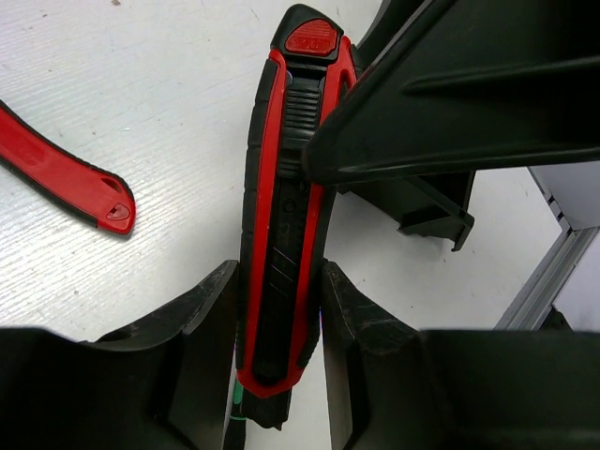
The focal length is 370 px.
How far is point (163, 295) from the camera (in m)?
0.28
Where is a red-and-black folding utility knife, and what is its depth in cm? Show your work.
Pixel: (309, 72)
Endpoints: (244, 195), (331, 208)
Size in pixels = sqrt((331 - 244)^2 + (208 - 195)^2) = 88 px
Real size: about 3.2 cm
Depth = focal length * real size / size in pixels = 370 * 3.2 / 88 = 13.5 cm
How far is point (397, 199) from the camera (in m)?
0.34
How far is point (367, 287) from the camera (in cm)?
36.1
